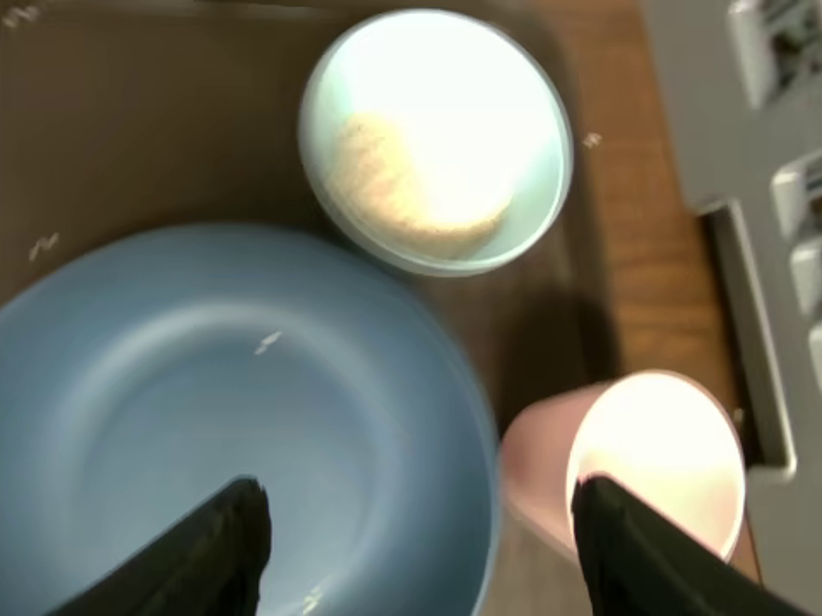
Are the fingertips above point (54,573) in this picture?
yes
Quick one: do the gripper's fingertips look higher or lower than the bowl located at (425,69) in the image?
lower
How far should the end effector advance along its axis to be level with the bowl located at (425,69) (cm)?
21.6 cm
